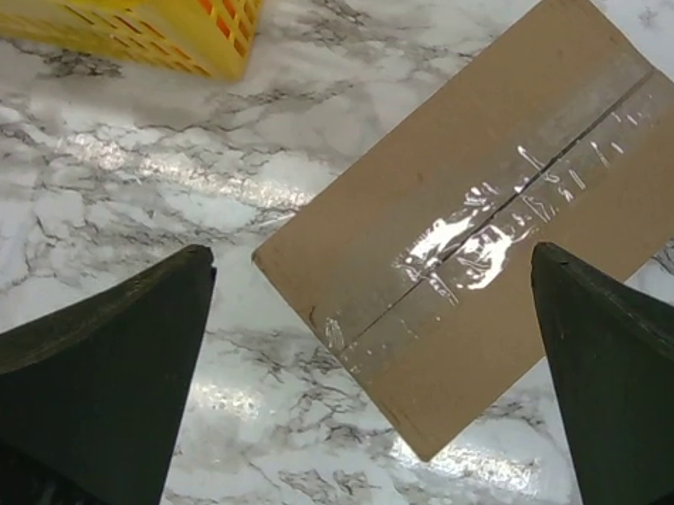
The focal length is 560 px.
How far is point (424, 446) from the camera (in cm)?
31.9
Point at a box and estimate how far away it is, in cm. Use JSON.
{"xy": [561, 142], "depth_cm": 34.3}
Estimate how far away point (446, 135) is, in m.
0.34
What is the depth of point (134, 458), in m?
0.10
